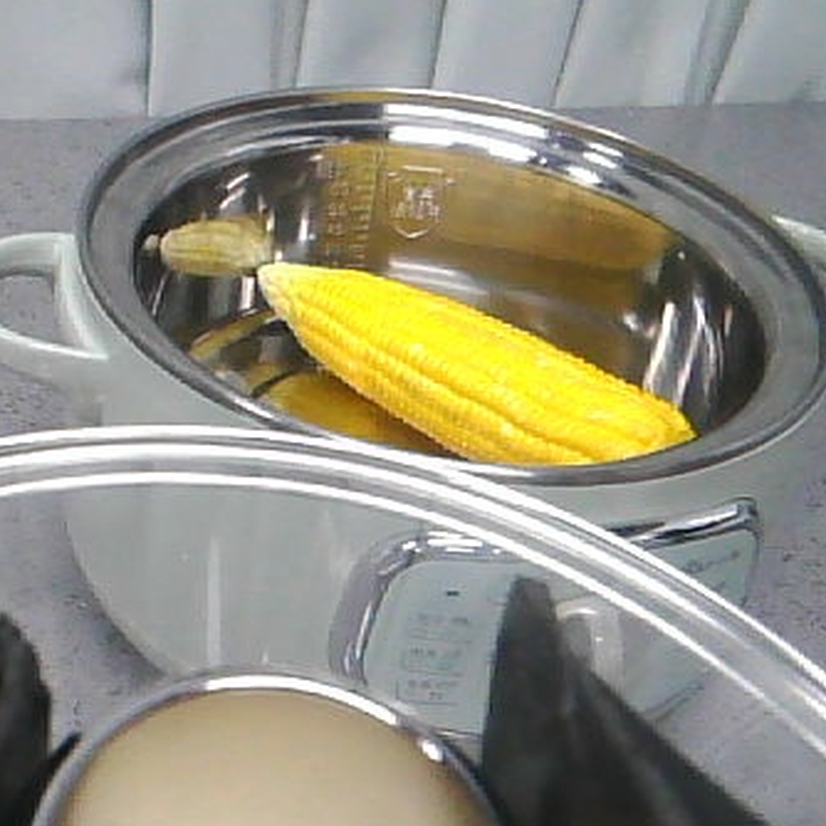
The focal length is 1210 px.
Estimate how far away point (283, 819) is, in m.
0.098
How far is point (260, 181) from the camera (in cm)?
45.7
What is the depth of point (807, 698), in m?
0.171
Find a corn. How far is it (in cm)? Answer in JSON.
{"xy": [495, 391], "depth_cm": 40.1}
